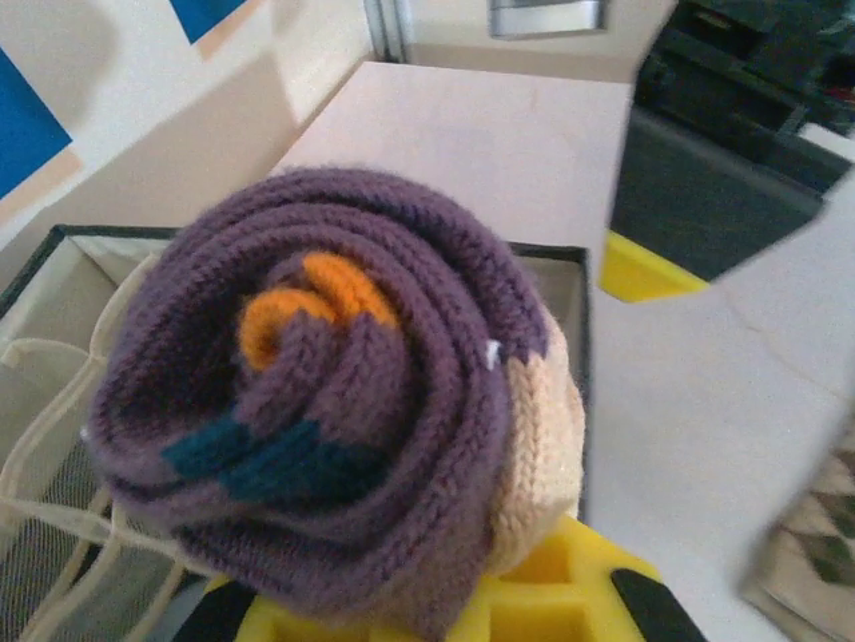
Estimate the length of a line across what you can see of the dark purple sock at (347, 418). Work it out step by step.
True size ≈ 4.9 cm
Endpoints: (261, 593), (454, 202)
Size in pixels = √((454 - 261)² + (593 - 202)²) = 436 px
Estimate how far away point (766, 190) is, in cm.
14.0
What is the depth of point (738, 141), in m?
0.142
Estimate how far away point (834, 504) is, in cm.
26.0
